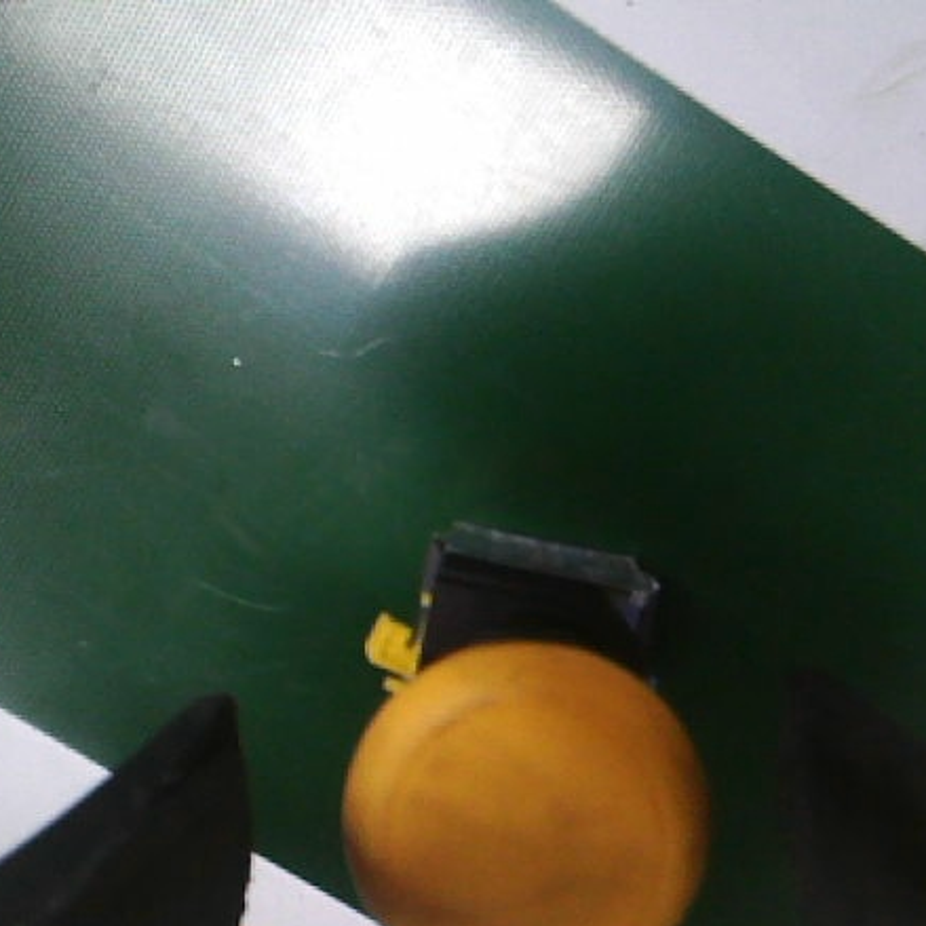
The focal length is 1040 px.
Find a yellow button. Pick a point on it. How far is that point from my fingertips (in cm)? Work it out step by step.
Where the fingertips would meet: pixel (528, 767), depth ≈ 11.7 cm
Yellow button: pixel (530, 811), depth ≈ 10.9 cm
Ahead = object depth - fingertip depth = 10.9 - 11.7 = -0.8 cm
Right of the fingertips ≈ 0.0 cm
Down from the fingertips ≈ 0.2 cm
Distance = √(ahead² + right² + down²) = √((-0.8)² + 0.0² + 0.2²) = 0.8 cm
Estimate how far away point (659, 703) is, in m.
0.12
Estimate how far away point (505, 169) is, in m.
0.17
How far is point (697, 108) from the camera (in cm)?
16.4
